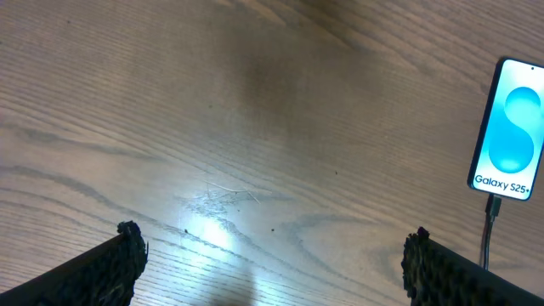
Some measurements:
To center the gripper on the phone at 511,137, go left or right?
Right
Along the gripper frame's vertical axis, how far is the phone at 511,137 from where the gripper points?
Down 2.1in
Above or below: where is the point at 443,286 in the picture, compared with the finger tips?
Below
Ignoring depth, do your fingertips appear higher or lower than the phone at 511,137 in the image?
Lower
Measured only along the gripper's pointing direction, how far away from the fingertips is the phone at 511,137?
Approx. 9.0in
